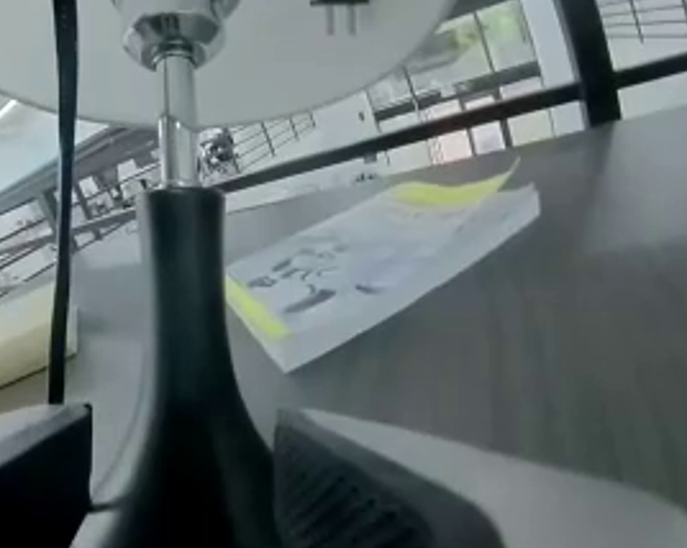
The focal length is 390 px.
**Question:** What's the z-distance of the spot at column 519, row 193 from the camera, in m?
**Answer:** 0.359 meters

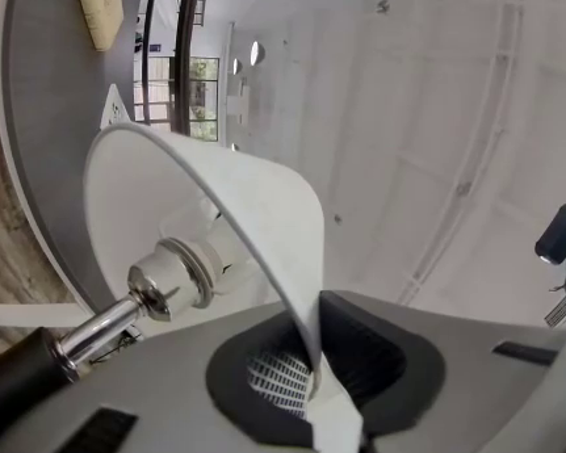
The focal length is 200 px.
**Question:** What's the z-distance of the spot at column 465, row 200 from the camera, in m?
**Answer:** 1.591 meters

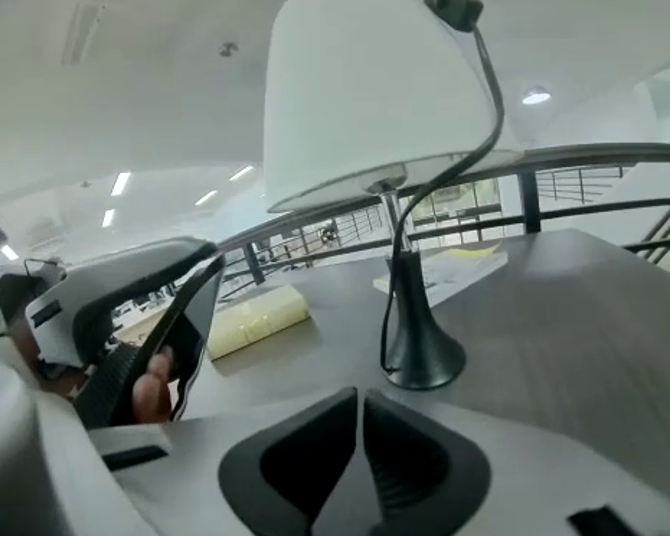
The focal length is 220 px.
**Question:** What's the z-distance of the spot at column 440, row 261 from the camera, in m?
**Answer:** 0.490 meters

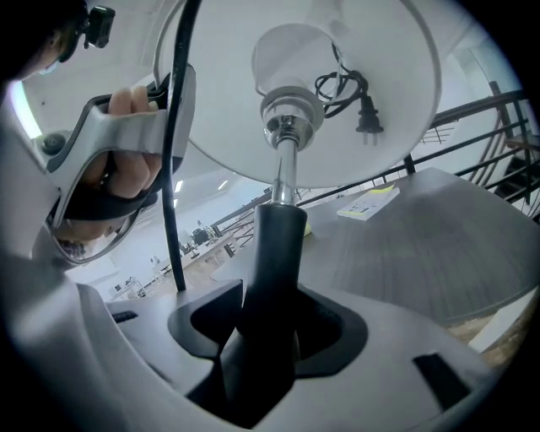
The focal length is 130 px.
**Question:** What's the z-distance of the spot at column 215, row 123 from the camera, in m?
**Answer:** 0.126 meters

